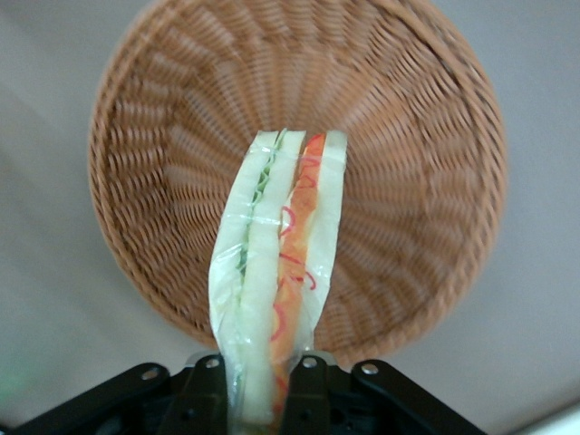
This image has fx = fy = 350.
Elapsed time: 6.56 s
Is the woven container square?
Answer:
No, it's round.
Find out if the spot at pixel (46, 294) is farther than 94 centimetres from the camera
Answer:
No
Give me the depth of the sandwich at (276, 273). I need it in cm. Digits only.
Answer:
13.2
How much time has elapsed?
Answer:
6.56 seconds have elapsed.
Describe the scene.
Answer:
A black gripper holds a plastic-wrapped sandwich with green and orange fillings. Below it, a round brown wicker basket sits on a plain grey surface.
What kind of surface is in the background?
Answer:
It is a plain, smooth grey surface.
